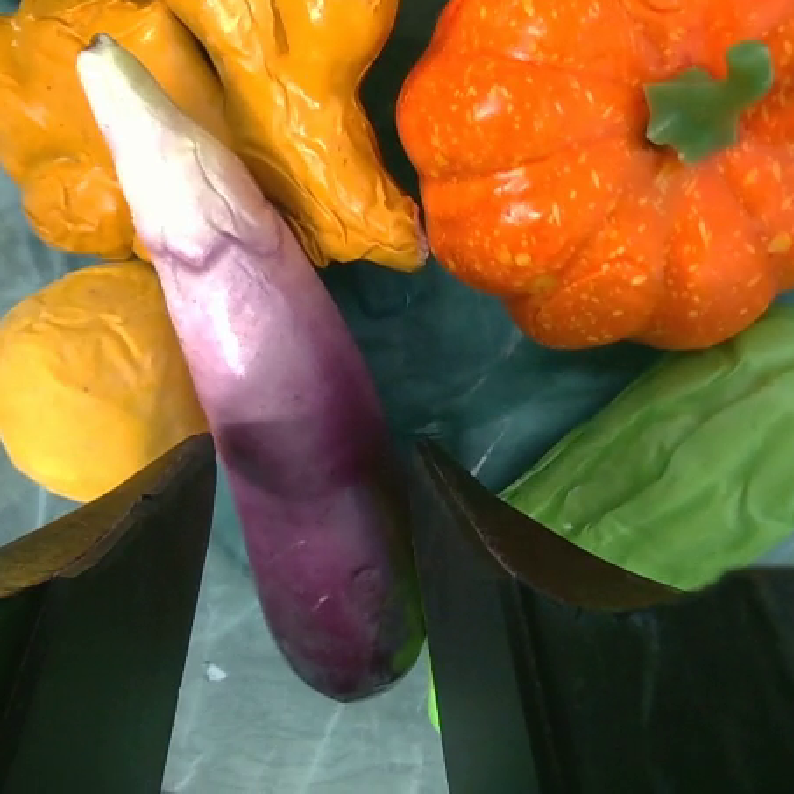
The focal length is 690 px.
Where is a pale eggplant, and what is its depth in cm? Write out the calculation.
Pixel: (286, 389)
Endpoints: (193, 380), (345, 328)
Size in the image = √((345 - 193)² + (380 - 328)²) = 161 px
True size ≈ 3.4 cm
Distance = focal length × true size / size in the image = 690 × 3.4 / 161 = 14.6 cm
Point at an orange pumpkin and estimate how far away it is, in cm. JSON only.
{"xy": [609, 233], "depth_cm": 10.6}
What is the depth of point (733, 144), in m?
0.098
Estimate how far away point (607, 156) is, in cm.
10.2
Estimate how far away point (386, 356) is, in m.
0.187
